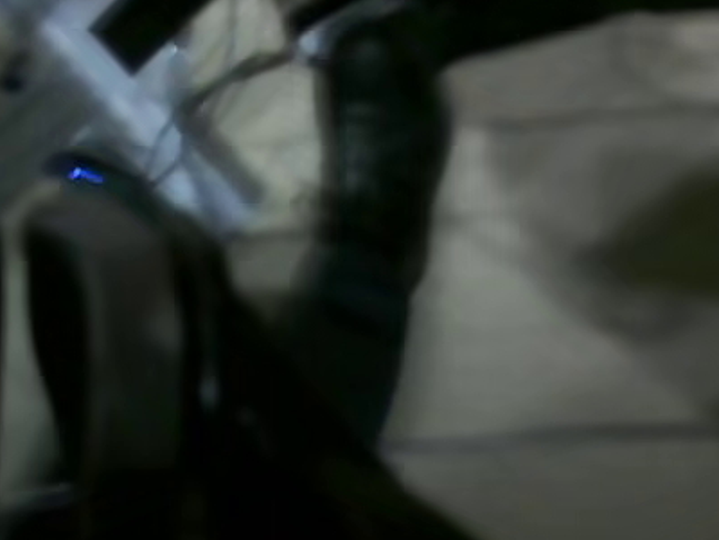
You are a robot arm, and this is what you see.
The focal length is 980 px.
Q: The surface at 529,218 is how far from the camera (cm)?
A: 90.6 cm or so.
Q: I want to know how far the surface at 673,389 is from the camera. Report lengths in cm.
A: I'd say 94.9 cm.
Q: Determine the distance from the surface at 511,150 to the surface at 610,103. Report lengths in cm.
A: Close to 8.0 cm.
Q: What distance separates the surface at 673,389 from the surface at 585,89 (cm)?
A: Close to 28.1 cm.
Q: What distance is the surface at 594,157 from the camera at (cm)?
A: 87.3 cm from the camera.
Q: Tell me the distance from the viewpoint to the surface at 610,103. Report lengths in cm.
A: That's 84.8 cm.
